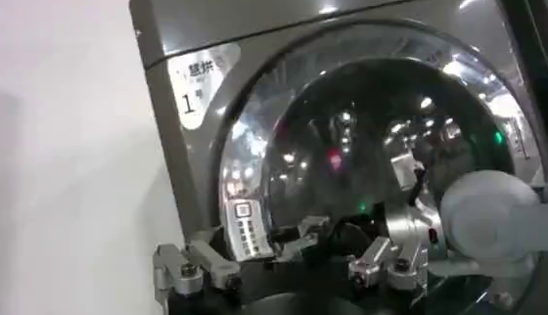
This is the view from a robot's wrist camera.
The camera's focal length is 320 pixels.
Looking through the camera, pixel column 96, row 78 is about 1.189 metres away.
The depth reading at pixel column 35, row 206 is 1.124 metres.
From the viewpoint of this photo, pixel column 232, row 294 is 0.128 metres away.
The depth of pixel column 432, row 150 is 0.558 metres.
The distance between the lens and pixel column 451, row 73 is 0.533 metres.
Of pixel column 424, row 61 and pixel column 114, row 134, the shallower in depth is pixel column 424, row 61.
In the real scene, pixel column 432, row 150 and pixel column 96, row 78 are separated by 1.159 metres, point to point.
